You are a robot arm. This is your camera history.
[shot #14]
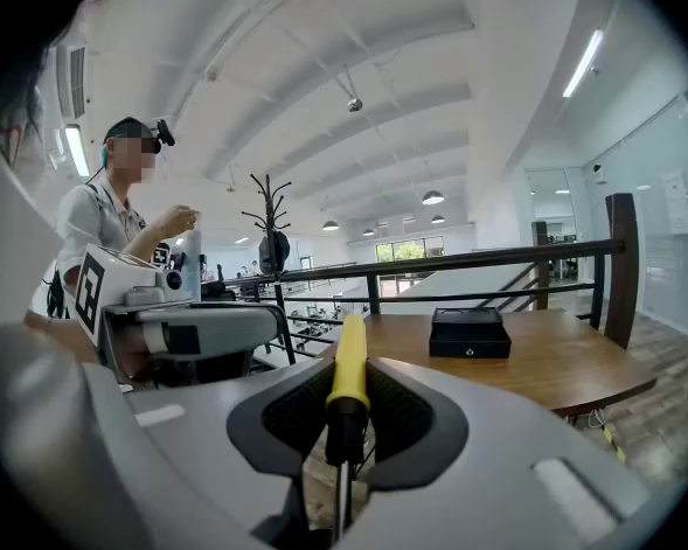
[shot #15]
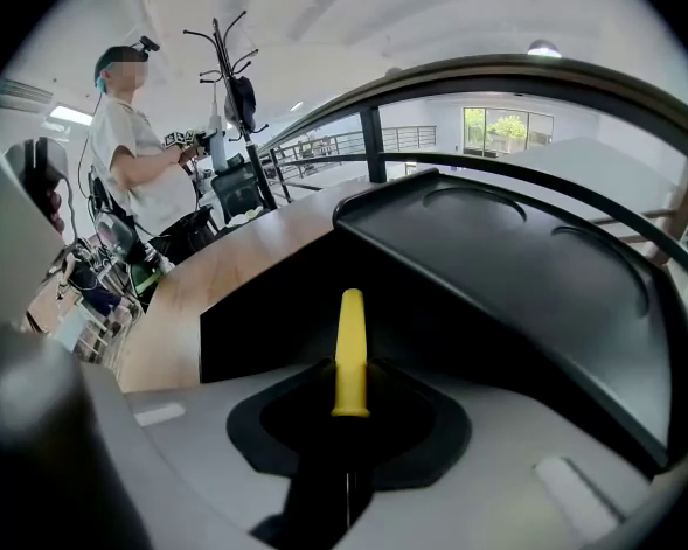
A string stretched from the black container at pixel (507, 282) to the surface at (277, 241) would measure 0.31 m.
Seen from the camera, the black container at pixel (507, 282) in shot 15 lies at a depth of 0.06 m.
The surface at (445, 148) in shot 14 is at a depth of 3.18 m.
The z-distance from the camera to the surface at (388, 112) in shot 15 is 3.87 m.
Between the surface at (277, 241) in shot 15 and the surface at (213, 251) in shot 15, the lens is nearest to the surface at (277, 241) in shot 15.
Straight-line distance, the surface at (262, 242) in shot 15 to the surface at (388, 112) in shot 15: 5.94 m.
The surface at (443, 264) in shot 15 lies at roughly 0.08 m from the camera.
